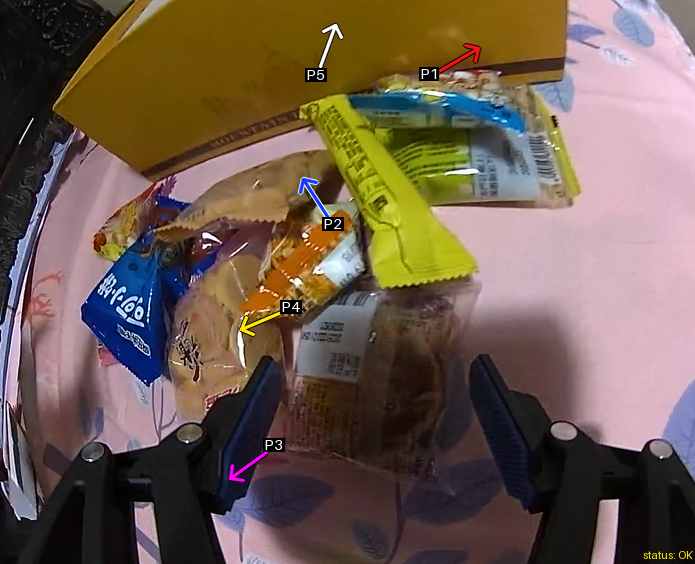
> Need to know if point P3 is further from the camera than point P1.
no
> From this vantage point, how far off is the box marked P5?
about 13.8 cm
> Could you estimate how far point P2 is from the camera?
about 14.7 cm
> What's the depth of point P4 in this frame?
about 14.0 cm
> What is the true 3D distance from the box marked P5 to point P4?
about 14.5 cm
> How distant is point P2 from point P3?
about 11.7 cm
